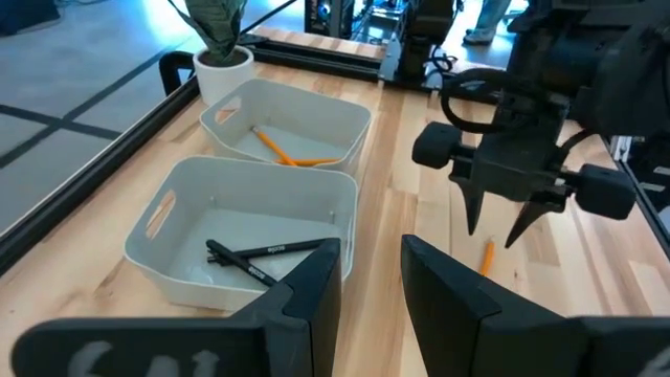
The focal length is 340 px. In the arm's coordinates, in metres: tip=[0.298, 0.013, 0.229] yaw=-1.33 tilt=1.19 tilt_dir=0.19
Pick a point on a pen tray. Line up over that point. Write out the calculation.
Pen tray: at (252, 204)
Where the gripper would land: below the image
Gap right in the image ≈ -0.092 m
Gap up in the image ≈ 0.225 m
Image right, in the arm's axes = (cos(yaw), sin(yaw)) = (cos(-1.33), sin(-1.33)) = (0.238, -0.971)
Image up, in the arm's axes = (-sin(yaw), cos(yaw)) = (0.971, 0.238)
Move = gap right × image right + gap up × image up = -0.092 × (0.238, -0.971) + 0.225 × (0.971, 0.238) = (0.197, 0.143) m
Goal = tip + move = (0.298, 0.013) + (0.197, 0.143) = (0.495, 0.156) m
Length of the move = √(0.197² + 0.143²) = 0.243 m
Lined up already (within 0.02 m)? 0.243 ≥ 0.02, so no
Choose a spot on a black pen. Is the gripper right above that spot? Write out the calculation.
Black pen: at (217, 250)
Where the gripper would land: below the image
Gap right in the image ≈ -0.116 m
Gap up in the image ≈ 0.155 m
Image right, in the arm's axes = (cos(yaw), sin(yaw)) = (cos(-1.33), sin(-1.33)) = (0.238, -0.971)
Image up, in the arm's axes = (-sin(yaw), cos(yaw)) = (0.971, 0.238)
Move = gap right × image right + gap up × image up = -0.116 × (0.238, -0.971) + 0.155 × (0.971, 0.238) = (0.123, 0.150) m
Goal = tip + move = (0.298, 0.013) + (0.123, 0.150) = (0.421, 0.163) m
Length of the move = √(0.123² + 0.150²) = 0.194 m
Lined up (within 0.02 m)? 0.194 ≥ 0.02, so no
